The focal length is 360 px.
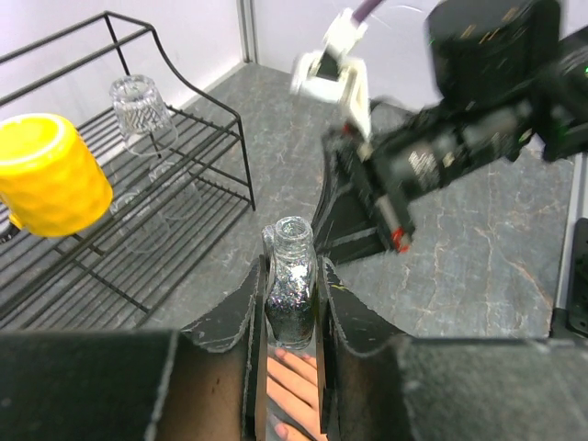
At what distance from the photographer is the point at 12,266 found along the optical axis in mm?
482

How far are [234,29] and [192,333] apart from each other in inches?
34.82

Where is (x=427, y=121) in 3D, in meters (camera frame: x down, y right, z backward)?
(-0.074, 0.095, -0.266)

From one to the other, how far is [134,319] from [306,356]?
215 mm

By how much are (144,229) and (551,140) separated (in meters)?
0.489

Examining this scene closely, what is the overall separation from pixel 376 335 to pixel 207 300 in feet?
1.360

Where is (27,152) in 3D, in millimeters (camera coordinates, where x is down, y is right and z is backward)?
(-58, -227, -297)

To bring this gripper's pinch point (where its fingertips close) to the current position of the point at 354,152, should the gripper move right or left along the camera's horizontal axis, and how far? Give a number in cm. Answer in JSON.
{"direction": "right", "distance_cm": 4.0}

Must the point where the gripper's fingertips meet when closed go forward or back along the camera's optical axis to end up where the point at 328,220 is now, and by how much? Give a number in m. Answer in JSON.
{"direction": "forward", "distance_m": 0.130}

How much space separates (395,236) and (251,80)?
64.9 centimetres

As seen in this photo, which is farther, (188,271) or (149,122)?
(188,271)

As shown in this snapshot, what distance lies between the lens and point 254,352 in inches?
2.56

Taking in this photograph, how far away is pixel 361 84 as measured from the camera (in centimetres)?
24.1

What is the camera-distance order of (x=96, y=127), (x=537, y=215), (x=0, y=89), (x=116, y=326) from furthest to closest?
(x=96, y=127)
(x=537, y=215)
(x=0, y=89)
(x=116, y=326)

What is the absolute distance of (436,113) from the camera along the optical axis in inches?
10.42

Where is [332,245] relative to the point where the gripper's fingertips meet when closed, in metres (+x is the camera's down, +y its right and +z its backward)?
(0.001, 0.028, -0.141)

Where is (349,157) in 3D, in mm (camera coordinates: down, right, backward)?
(-45, 35, -252)

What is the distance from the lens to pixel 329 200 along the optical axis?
275 mm

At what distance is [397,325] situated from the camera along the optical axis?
43.9 centimetres

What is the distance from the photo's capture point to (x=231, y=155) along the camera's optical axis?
63.5 centimetres

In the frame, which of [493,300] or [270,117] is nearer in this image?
[493,300]

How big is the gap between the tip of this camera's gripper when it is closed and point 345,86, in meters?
0.147

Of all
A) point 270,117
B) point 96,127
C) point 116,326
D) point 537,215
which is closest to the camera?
point 116,326

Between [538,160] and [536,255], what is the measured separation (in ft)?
0.732

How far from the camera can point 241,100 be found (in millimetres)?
748

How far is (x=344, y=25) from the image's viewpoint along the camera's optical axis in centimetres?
21.4

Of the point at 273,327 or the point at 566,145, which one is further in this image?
the point at 566,145
